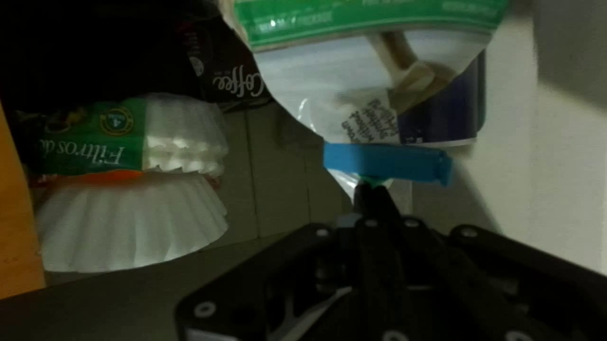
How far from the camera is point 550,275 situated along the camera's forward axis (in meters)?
0.098

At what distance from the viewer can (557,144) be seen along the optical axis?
223mm

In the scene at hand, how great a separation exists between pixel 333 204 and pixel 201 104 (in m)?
0.325

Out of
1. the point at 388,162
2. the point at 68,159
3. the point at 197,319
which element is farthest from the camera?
the point at 68,159

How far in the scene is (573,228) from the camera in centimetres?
22.2

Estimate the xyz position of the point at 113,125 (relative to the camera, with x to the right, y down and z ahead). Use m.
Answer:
(-0.105, -0.025, 0.190)

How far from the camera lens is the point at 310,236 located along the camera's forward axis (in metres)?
0.117

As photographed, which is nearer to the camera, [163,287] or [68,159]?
[68,159]

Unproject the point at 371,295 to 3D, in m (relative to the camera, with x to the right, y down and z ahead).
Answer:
(0.015, 0.029, 0.082)

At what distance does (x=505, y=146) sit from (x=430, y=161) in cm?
15.2

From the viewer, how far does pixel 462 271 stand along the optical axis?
0.307 ft

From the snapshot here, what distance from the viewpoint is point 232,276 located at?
0.097 m

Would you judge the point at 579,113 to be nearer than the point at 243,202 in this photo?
Yes

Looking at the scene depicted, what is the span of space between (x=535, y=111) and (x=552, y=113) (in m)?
0.013

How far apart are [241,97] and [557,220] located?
262mm

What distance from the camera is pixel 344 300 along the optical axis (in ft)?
0.302

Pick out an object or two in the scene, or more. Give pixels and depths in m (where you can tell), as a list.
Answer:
- white packet (327, 71)
- coffee bag (232, 71): 0.308 m
- blue clip (383, 162): 0.153 m

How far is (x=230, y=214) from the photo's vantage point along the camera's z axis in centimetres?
46.2
